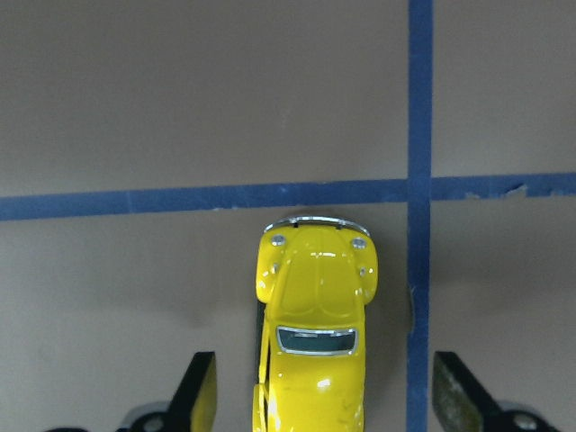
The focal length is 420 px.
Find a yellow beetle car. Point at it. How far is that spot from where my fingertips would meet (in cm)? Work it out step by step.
Where the fingertips would meet: at (322, 366), depth ≈ 16.0 cm
Yellow beetle car: at (317, 269), depth ≈ 15.3 cm
Ahead = object depth − fingertip depth = 15.3 − 16.0 = -0.7 cm
Right of the fingertips ≈ -0.3 cm
Down from the fingertips ≈ -3.9 cm
Total distance = √(ahead² + right² + down²) = √((-0.7)² + (-0.3)² + (-3.9)²) = 4.0 cm
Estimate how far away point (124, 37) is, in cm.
16.4
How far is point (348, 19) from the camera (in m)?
0.166
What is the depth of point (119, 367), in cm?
18.6
